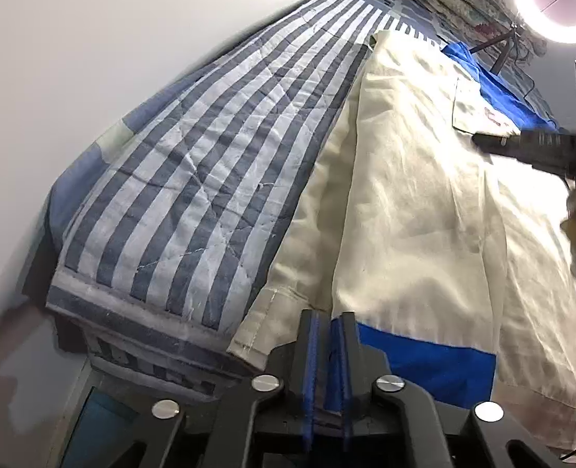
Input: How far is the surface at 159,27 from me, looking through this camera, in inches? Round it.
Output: 8 inches
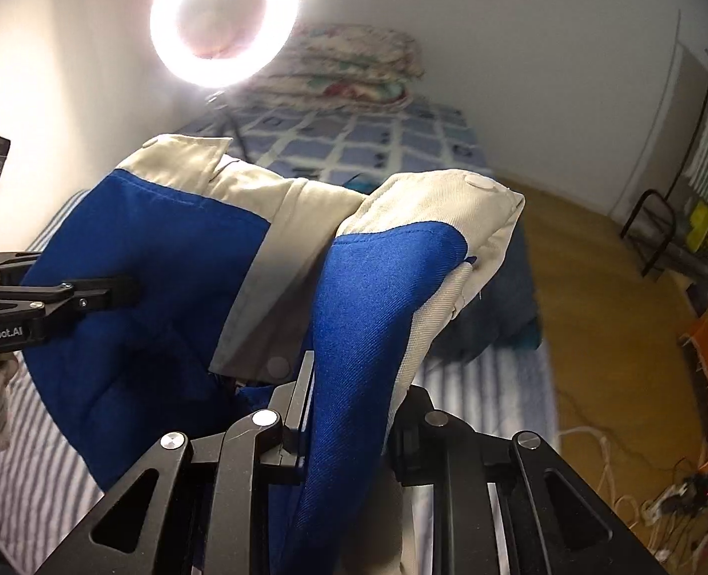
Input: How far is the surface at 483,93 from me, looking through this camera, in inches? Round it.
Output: 47 inches
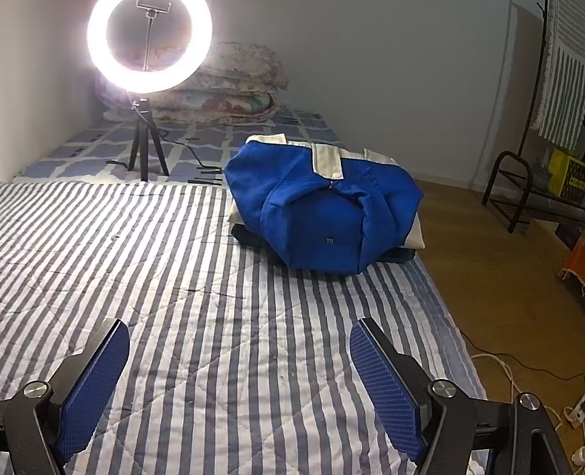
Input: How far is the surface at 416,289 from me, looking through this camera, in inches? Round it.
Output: 19 inches
